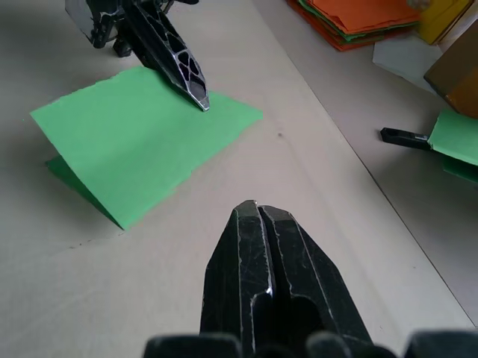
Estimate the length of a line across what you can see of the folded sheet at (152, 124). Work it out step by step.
True span ≈ 7.8 cm
Endpoints: (113, 76), (191, 171)
Span in pixels = √((191 - 113)² + (171 - 76)²) = 123 px
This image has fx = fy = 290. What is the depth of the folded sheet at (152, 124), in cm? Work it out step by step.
Distance = focal length × true span / span in pixels = 290 × 7.8 / 123 = 18.4 cm
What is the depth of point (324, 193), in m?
0.244
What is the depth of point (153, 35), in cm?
18.9
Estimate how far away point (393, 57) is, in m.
0.397
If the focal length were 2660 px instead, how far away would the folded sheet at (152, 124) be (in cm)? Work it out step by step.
Distance = focal length × true span / span in pixels = 2660 × 7.8 / 123 = 168.7 cm
